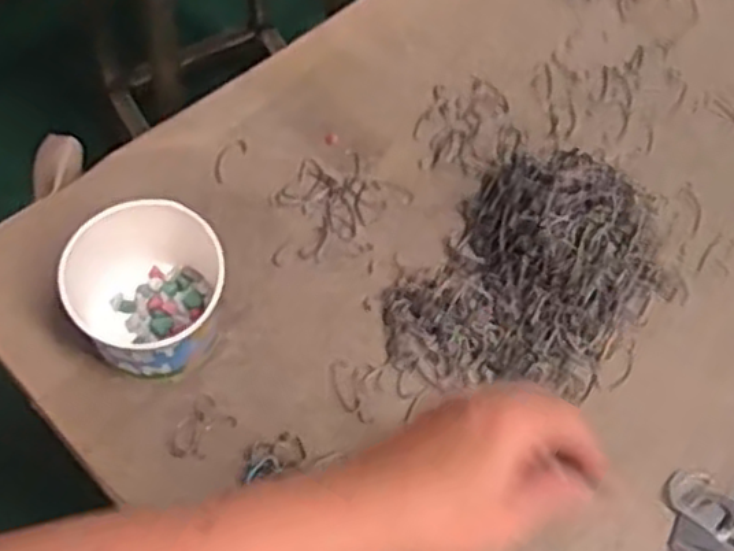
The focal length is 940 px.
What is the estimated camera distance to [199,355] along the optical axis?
1.935 ft

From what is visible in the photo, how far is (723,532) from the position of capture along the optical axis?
0.557m

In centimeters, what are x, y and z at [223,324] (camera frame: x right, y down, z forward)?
(-9.2, 3.1, 60.6)

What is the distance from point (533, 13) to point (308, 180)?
237mm

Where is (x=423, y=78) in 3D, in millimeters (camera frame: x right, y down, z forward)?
(43, -150, 714)

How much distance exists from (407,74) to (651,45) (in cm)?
19.9

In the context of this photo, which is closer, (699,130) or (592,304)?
(592,304)

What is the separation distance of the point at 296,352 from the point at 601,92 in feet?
1.037

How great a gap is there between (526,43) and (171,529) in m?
0.499

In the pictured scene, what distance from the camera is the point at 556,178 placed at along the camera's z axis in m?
0.606

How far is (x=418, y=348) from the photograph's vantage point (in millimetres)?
602

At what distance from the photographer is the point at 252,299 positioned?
618 millimetres

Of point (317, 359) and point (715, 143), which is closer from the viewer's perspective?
point (317, 359)

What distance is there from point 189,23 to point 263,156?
0.879 m

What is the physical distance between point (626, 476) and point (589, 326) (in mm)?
98

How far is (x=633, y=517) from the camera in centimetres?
56.2

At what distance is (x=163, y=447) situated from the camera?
55.8 cm

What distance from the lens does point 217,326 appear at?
604 mm

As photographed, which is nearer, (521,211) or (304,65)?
(521,211)

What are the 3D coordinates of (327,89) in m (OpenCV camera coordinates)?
(-0.029, -0.140, 0.704)

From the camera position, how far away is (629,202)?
0.611 meters
